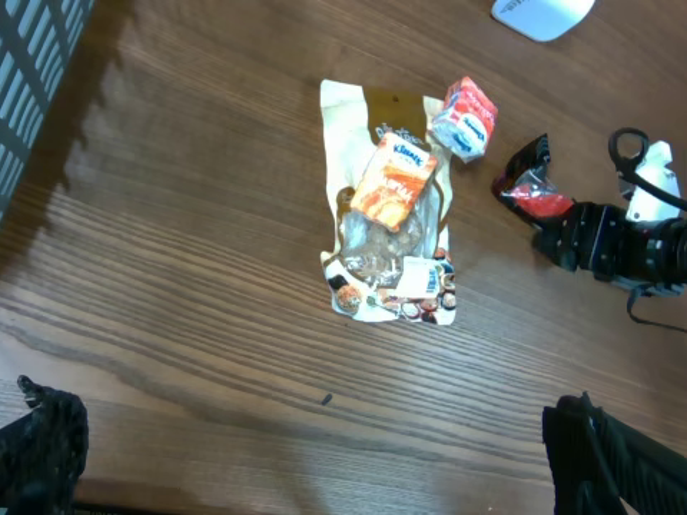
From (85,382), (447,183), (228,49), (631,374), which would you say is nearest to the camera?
(85,382)

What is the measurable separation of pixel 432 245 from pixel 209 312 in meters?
0.22

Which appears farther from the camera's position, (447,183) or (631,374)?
(631,374)

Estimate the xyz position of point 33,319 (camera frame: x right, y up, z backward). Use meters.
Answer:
(-0.243, -0.049, -0.350)

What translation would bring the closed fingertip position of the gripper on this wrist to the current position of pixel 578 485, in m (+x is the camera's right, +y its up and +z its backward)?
(0.049, -0.008, 0.009)

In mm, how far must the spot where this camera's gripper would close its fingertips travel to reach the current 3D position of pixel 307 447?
372

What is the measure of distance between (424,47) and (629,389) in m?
0.48

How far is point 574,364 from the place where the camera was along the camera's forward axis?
1.845 ft

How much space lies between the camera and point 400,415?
473 mm

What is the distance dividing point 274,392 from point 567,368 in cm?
35.4

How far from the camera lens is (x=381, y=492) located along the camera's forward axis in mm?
466

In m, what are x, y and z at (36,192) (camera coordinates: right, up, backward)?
(-0.241, 0.051, -0.350)

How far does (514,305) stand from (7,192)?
48.6 cm

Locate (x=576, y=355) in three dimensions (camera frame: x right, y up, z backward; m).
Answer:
(0.275, -0.116, -0.563)

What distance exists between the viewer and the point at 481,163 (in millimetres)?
508

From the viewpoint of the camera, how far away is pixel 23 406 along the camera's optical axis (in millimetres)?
348

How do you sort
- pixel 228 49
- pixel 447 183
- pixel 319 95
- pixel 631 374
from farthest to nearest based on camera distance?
pixel 631 374 > pixel 447 183 > pixel 319 95 > pixel 228 49

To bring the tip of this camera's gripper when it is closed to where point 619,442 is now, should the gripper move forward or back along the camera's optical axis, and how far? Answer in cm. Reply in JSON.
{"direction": "back", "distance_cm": 1.9}

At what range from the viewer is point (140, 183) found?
0.38 meters

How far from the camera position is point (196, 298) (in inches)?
15.63

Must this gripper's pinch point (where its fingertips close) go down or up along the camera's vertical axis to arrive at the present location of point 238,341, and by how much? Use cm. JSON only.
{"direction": "down", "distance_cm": 4.1}

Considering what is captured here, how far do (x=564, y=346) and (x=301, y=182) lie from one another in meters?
0.37

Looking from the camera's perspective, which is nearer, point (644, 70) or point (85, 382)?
point (85, 382)

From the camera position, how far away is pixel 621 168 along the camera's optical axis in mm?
465

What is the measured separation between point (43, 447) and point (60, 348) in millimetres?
331

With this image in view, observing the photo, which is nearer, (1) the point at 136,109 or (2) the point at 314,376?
(1) the point at 136,109

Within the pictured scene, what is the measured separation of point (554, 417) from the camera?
3.76 inches
